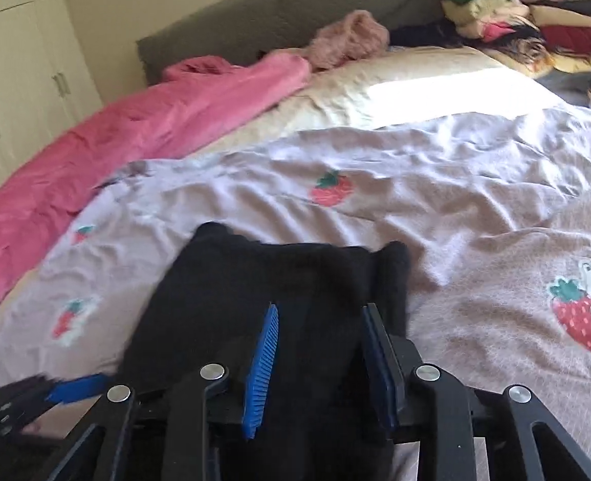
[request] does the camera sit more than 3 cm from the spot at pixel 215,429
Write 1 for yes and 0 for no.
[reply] 1
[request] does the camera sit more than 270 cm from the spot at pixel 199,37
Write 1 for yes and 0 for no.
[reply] 0
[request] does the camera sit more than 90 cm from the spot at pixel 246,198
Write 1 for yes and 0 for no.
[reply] 0
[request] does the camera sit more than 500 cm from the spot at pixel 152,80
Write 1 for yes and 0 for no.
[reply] 0
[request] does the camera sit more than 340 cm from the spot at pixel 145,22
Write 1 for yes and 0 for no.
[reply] 0
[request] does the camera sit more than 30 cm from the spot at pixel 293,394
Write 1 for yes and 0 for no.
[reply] 0
